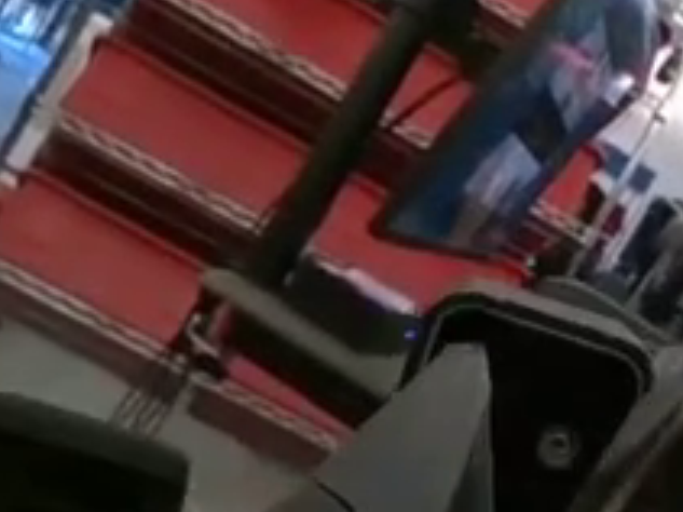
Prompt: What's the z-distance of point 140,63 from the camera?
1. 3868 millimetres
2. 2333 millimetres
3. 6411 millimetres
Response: 2

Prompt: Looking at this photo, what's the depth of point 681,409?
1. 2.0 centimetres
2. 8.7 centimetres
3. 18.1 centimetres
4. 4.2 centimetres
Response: 2

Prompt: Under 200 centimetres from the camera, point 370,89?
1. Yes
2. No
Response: 1

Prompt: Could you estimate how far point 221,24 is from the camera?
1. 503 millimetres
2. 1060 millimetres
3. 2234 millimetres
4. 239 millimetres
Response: 3

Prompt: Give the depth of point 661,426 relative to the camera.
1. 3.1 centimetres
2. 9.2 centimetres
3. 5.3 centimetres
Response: 2

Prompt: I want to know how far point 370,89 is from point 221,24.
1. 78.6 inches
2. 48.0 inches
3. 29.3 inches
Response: 2

